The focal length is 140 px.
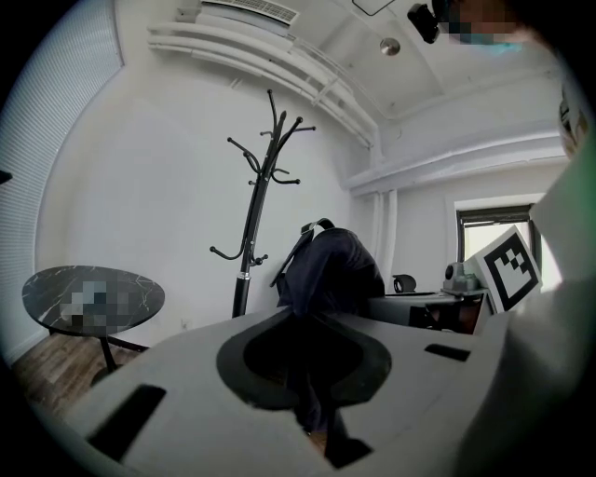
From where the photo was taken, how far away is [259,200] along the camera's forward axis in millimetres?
497

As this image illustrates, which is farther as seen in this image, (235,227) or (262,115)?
(262,115)

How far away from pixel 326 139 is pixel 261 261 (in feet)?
6.026

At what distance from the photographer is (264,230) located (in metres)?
1.162

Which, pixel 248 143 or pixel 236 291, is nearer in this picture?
pixel 236 291

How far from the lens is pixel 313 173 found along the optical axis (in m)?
1.445

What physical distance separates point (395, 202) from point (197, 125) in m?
2.094

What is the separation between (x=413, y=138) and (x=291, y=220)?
180.0 cm

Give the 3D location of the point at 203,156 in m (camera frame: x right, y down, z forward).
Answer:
(-0.759, -0.651, 0.906)

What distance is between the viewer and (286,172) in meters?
0.707

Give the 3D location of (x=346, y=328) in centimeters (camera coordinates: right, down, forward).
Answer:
(2.7, 5.1, 6.8)

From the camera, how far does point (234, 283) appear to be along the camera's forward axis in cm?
102.1

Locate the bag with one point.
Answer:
(326,271)

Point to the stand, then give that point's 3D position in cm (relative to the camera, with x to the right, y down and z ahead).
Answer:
[253, 224], at (-15.9, -4.7, 48.5)

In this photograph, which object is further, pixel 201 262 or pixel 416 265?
pixel 416 265

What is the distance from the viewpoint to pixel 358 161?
73.35 inches

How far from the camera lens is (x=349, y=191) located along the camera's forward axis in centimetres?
174.3

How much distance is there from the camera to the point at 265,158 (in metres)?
0.505

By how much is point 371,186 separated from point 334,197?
47.3 centimetres
